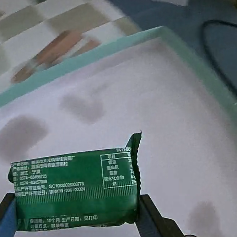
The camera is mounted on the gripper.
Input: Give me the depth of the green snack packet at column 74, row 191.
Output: 10.4 cm
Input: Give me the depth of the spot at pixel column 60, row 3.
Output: 28.5 cm
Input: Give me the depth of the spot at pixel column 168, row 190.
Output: 16.5 cm
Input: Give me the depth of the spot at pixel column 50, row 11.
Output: 27.5 cm
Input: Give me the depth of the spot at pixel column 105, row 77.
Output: 21.5 cm
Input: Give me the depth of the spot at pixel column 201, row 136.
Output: 18.5 cm
